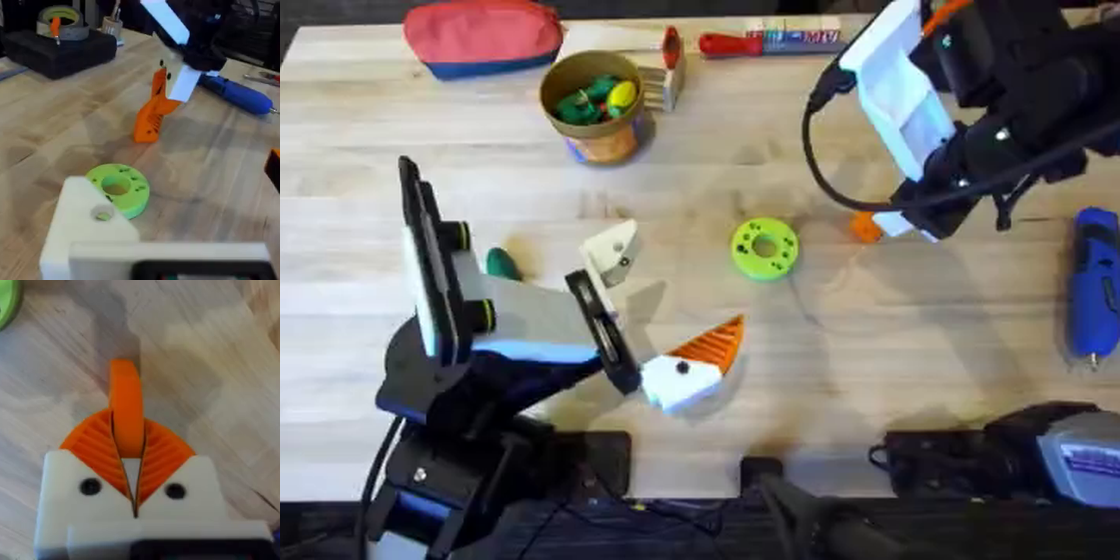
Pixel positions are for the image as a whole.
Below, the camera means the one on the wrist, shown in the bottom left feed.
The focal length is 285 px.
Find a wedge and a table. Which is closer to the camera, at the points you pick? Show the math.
Wedge: pixel (126, 407), depth: about 18.4 cm
Table: pixel (267, 372), depth: about 27.4 cm
Comparison: 18.4 < 27.4
Answer: wedge
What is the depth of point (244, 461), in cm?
31.5
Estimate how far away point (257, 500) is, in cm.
34.5
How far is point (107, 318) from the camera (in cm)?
22.9
